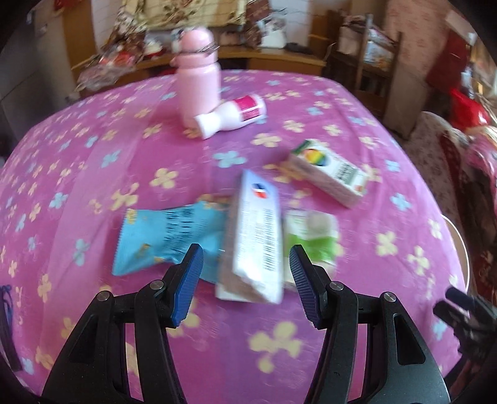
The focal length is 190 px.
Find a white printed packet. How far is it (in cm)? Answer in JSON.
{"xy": [258, 230], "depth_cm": 16.0}
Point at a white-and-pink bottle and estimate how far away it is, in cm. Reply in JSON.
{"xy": [233, 115], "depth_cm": 26.9}
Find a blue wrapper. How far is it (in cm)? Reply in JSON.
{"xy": [168, 236], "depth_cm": 16.8}
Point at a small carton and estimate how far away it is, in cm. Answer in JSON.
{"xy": [329, 177], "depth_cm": 21.5}
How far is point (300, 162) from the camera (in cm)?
23.2
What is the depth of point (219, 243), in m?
0.158
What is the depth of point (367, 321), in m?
0.061
